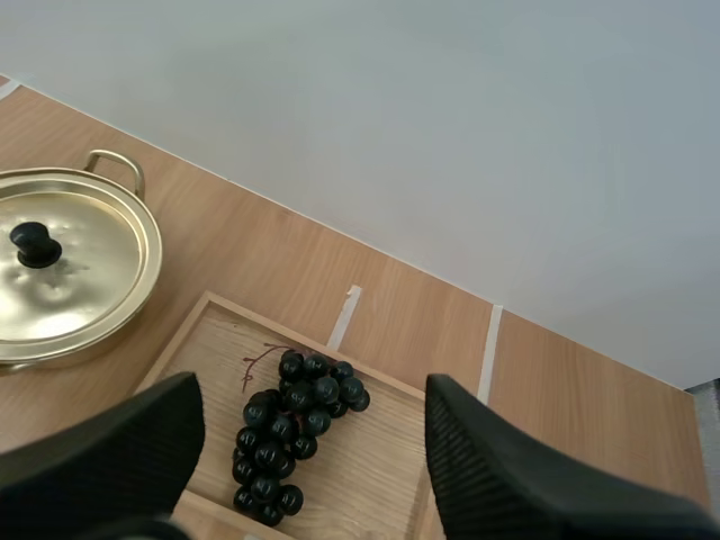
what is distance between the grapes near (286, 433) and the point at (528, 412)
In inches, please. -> Around 10.6 in.
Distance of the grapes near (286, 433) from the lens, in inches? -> Maybe 12.9 in.
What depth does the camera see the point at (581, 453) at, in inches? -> Close to 17.7 in.
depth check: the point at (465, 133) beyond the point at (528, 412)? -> No
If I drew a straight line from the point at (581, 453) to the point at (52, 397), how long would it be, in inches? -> Just about 19.5 in.
